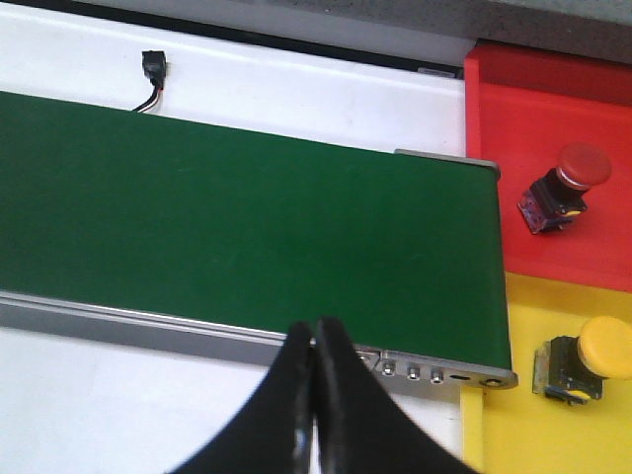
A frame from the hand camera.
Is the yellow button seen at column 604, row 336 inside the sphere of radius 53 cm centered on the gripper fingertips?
yes
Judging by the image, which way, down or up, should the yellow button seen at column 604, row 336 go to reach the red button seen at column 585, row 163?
up
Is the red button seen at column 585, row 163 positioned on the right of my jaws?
yes
